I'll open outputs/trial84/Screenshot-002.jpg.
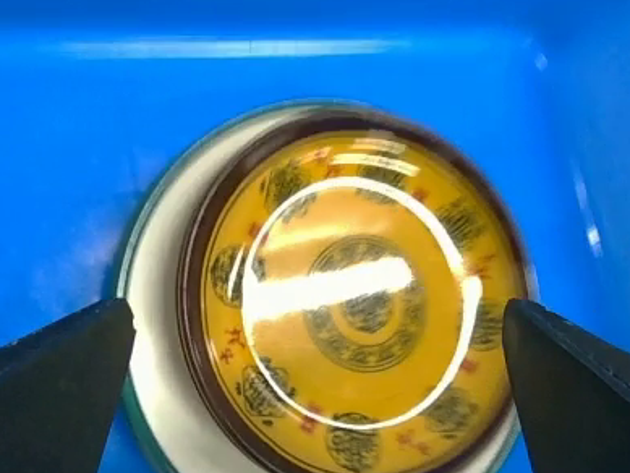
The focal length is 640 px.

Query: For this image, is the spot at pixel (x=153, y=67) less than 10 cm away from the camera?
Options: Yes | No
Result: No
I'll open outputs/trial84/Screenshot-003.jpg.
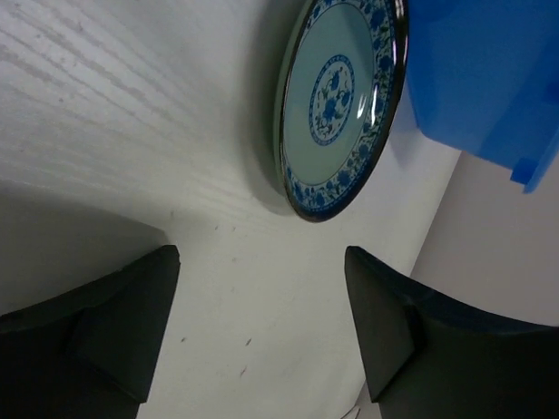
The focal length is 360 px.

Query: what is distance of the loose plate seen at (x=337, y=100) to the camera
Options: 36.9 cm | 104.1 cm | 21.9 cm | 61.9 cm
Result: 21.9 cm
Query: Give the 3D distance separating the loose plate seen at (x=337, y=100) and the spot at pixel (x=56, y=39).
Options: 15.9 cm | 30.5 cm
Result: 15.9 cm
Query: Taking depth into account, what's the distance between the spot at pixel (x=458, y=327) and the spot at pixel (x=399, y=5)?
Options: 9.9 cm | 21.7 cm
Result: 21.7 cm
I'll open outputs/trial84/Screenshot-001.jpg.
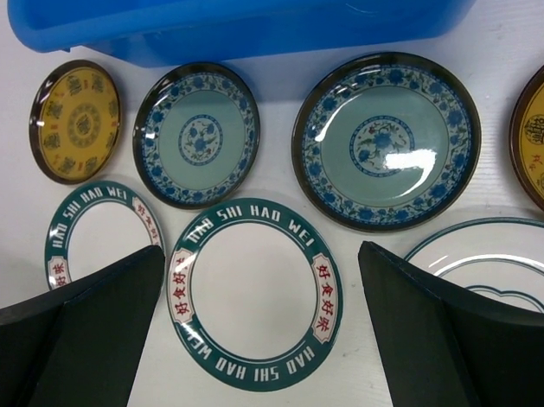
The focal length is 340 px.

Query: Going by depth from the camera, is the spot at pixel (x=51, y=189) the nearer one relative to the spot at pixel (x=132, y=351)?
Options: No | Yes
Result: No
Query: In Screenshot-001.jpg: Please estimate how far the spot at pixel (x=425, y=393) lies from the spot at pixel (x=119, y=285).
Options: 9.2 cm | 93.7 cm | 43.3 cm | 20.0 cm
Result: 9.2 cm
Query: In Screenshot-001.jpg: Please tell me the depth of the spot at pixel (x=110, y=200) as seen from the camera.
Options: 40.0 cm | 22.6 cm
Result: 40.0 cm
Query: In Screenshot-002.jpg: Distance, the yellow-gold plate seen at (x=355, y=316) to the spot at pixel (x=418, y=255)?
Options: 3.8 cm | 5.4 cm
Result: 3.8 cm
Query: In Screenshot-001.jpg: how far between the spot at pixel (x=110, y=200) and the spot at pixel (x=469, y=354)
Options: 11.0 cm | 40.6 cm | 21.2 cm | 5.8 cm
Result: 40.6 cm
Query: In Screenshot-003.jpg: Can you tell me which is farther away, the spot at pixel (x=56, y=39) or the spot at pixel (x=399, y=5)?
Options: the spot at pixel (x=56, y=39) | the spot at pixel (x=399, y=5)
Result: the spot at pixel (x=399, y=5)
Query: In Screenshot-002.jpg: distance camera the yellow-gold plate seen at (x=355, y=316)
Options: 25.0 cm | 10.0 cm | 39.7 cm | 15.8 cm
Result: 25.0 cm
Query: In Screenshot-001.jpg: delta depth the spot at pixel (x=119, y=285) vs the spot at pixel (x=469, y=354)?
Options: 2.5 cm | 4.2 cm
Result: 4.2 cm
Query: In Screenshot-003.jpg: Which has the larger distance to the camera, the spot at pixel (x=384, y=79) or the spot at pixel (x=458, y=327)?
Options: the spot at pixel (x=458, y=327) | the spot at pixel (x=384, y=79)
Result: the spot at pixel (x=384, y=79)
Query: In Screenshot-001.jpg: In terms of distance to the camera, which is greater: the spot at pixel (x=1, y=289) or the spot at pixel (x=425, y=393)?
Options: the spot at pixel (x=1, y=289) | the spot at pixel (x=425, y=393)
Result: the spot at pixel (x=1, y=289)
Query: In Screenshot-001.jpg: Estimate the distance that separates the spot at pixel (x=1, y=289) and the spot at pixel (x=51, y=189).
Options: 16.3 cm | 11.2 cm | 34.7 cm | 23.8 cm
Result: 16.3 cm
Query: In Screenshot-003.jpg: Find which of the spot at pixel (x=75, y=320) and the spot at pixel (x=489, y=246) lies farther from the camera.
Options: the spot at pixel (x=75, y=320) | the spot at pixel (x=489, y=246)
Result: the spot at pixel (x=489, y=246)
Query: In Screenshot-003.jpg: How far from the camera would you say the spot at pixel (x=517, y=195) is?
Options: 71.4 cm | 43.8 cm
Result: 71.4 cm
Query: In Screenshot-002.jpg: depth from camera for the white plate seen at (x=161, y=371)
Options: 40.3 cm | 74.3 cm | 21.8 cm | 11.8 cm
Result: 21.8 cm
